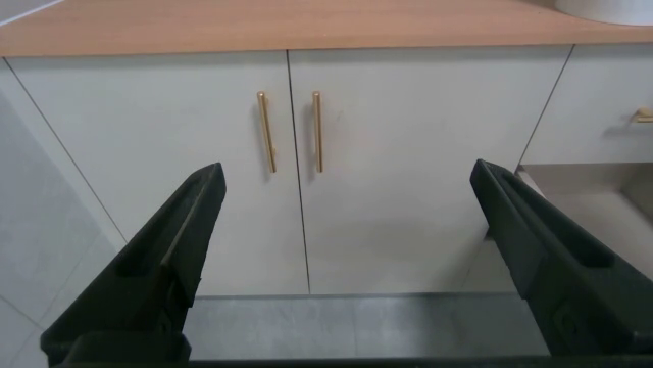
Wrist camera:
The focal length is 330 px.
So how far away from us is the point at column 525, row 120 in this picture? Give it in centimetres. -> 56.2 centimeters.
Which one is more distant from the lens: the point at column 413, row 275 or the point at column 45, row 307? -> The point at column 413, row 275.
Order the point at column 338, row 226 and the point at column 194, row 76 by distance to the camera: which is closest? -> The point at column 194, row 76.
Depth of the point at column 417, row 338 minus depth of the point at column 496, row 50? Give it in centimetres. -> 39.3 centimeters.
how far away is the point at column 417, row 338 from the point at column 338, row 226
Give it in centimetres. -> 40.9 centimeters.
